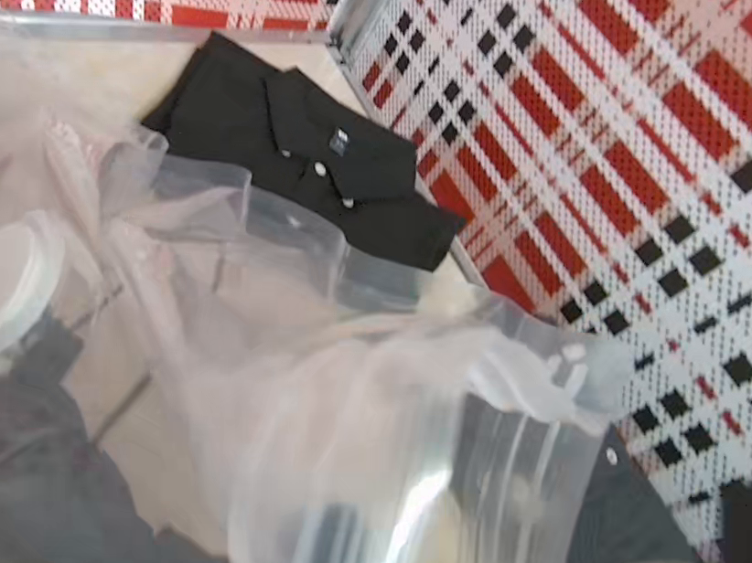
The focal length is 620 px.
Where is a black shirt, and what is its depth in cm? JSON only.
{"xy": [249, 115], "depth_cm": 58.3}
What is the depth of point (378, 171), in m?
0.622
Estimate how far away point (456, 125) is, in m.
0.702
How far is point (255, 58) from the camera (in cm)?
64.0
